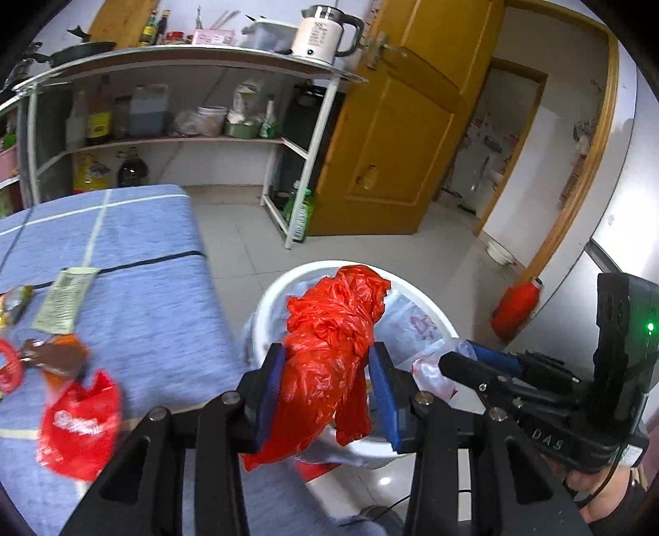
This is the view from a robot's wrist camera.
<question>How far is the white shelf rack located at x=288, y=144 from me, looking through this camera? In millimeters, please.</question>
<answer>919 mm.</answer>
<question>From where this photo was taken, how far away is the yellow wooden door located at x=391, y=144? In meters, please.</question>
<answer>1.00 m.</answer>
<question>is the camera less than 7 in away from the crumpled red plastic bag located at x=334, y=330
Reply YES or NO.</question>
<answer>YES.</answer>
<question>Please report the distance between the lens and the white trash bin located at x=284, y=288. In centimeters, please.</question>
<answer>27 cm.</answer>
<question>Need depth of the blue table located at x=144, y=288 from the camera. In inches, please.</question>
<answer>7 in.</answer>
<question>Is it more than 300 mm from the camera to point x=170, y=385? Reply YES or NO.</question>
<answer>NO.</answer>
